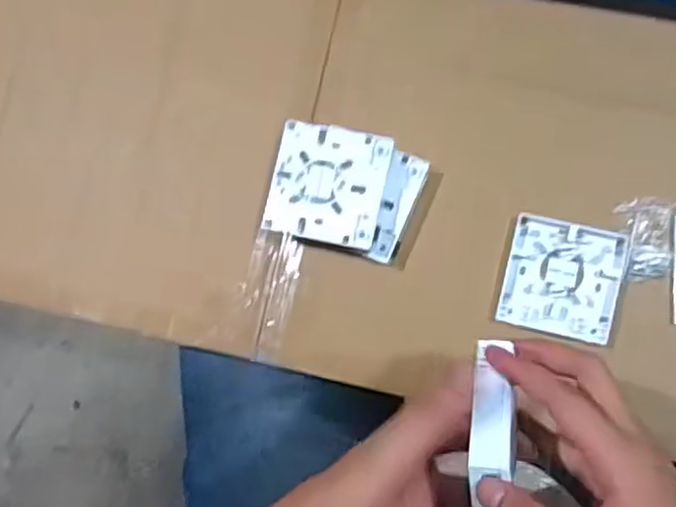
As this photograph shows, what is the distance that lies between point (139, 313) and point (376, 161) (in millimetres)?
235

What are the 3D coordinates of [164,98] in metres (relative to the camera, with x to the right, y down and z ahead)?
(-0.146, -0.134, 0.614)

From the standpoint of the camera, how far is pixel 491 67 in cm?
55.3

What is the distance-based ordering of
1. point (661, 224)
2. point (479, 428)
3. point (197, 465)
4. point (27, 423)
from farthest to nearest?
point (27, 423) → point (197, 465) → point (661, 224) → point (479, 428)

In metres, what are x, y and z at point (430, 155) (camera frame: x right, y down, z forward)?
(0.078, -0.080, 0.554)

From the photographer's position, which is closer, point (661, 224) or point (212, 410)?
point (661, 224)

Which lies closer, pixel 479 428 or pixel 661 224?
pixel 479 428

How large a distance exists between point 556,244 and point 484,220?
0.059m

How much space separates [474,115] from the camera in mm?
552

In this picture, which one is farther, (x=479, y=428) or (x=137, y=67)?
(x=137, y=67)

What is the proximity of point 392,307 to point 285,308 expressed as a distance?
0.092 metres

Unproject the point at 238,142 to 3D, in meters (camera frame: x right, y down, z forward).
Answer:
(-0.081, -0.093, 0.592)

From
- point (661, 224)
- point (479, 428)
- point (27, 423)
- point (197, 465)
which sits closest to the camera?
point (479, 428)

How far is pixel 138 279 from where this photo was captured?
592 mm

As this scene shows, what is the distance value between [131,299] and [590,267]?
1.230 feet

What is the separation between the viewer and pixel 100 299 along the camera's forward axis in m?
0.591

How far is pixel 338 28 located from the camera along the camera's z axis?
0.586 metres

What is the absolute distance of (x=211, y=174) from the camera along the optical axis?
0.596 metres

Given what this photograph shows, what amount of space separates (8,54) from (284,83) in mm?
241

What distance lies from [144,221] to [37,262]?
0.097m

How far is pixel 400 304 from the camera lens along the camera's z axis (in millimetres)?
537

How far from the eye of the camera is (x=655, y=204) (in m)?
0.507

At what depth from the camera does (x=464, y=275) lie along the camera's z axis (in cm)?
53.2
